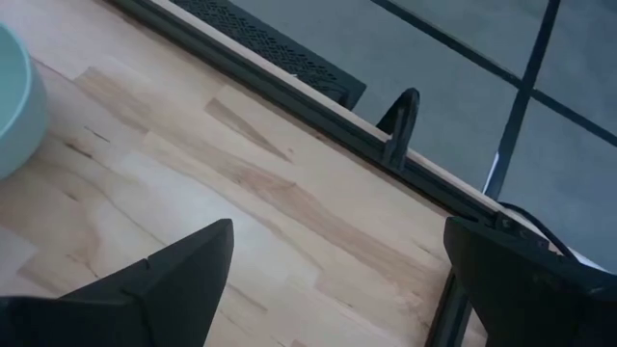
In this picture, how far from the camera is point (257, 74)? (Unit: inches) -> approximately 12.9 inches
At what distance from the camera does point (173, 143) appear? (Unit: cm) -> approximately 30.2 centimeters
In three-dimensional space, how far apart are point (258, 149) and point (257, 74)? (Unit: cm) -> approximately 8.0 centimeters
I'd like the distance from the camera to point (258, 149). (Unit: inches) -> approximately 12.5 inches
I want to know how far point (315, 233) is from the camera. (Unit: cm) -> approximately 30.0 centimeters
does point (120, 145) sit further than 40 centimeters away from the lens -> no
